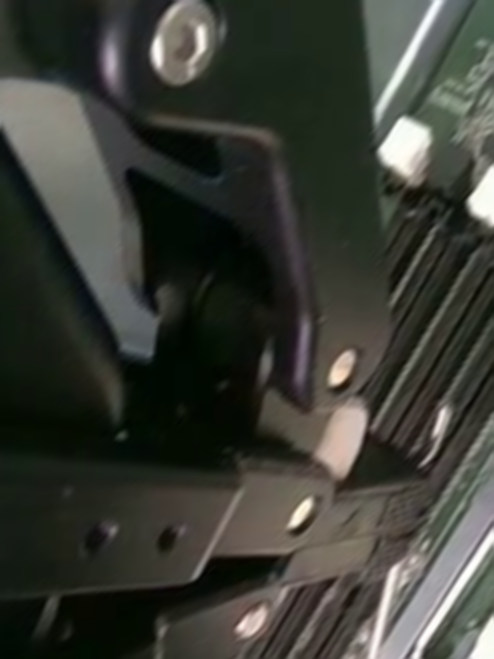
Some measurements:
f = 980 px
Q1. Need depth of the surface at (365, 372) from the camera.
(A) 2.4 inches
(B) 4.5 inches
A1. B

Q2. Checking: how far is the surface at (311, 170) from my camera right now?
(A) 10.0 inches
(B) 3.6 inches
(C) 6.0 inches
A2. B

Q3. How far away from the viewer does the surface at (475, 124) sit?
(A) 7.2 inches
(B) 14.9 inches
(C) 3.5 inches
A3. A

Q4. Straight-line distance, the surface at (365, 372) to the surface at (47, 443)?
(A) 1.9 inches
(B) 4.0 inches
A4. A

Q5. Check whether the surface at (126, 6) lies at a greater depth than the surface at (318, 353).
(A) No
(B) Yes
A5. A

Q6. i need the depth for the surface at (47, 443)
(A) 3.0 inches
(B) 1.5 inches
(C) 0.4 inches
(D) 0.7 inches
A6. A

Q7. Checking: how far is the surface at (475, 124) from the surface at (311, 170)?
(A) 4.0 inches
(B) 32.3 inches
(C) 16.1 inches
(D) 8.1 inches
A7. A

